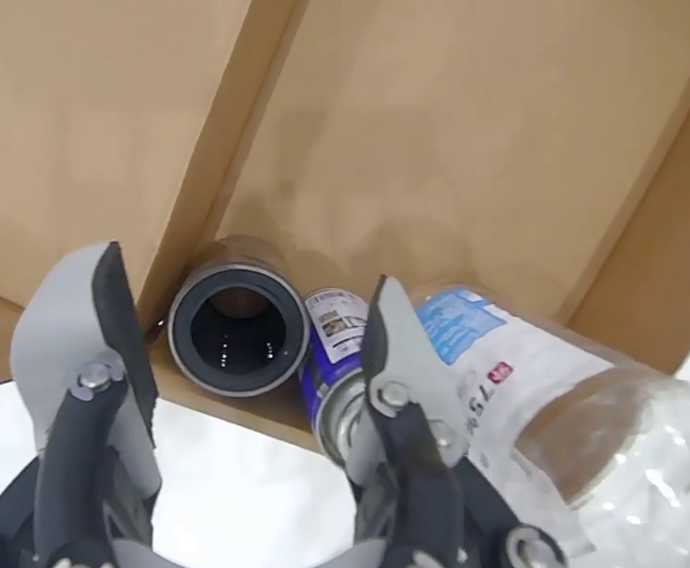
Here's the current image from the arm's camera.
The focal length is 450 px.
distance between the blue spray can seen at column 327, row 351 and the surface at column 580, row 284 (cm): 16.7
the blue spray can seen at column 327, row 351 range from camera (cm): 16.2
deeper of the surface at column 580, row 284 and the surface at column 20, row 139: surface at column 580, row 284
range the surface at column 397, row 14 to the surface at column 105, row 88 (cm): 13.7
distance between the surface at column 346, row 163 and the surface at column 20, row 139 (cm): 14.0
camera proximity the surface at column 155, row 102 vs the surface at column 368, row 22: surface at column 155, row 102
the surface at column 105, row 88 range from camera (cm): 13.8
